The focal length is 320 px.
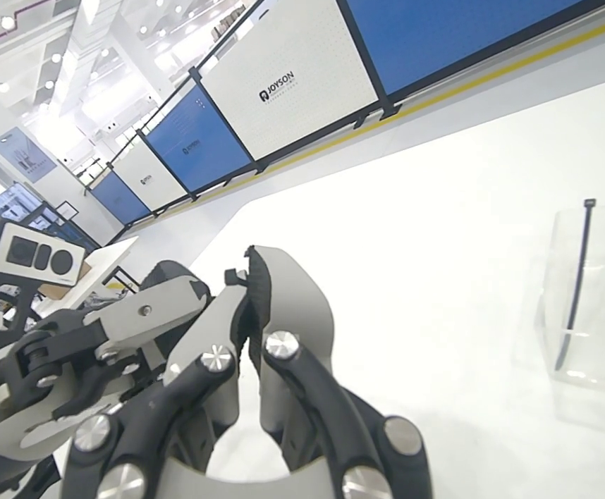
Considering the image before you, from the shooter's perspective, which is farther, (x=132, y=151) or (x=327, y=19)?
(x=132, y=151)

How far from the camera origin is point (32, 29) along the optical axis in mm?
3805

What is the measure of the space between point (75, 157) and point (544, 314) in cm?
584.1

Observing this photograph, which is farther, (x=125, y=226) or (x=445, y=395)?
(x=125, y=226)

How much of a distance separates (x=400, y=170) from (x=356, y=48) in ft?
6.842

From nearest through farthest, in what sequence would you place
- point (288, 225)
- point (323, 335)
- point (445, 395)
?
point (323, 335) → point (445, 395) → point (288, 225)

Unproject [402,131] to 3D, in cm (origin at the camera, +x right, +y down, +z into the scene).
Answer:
(61.6, -73.2, 208.8)

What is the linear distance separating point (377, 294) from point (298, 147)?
8.831 ft

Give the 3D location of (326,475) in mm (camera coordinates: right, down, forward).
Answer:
(5, 45, 59)

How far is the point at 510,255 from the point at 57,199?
4.716m

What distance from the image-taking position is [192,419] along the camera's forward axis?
72 mm

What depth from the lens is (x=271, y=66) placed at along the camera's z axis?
7.920 feet

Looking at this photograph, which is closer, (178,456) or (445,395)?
(178,456)

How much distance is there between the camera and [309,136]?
270.6cm

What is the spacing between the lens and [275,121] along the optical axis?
2.722 m

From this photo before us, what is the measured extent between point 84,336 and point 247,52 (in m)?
2.762

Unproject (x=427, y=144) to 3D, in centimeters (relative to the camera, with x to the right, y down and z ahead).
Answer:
(16.7, -14.0, 45.3)

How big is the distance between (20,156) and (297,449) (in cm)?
471.4

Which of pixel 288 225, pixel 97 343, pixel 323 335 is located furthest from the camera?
pixel 288 225

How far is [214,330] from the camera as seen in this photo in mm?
93

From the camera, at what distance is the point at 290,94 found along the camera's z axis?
2508 millimetres

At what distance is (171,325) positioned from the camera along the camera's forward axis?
0.137 meters

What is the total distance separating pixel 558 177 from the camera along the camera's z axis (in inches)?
11.53
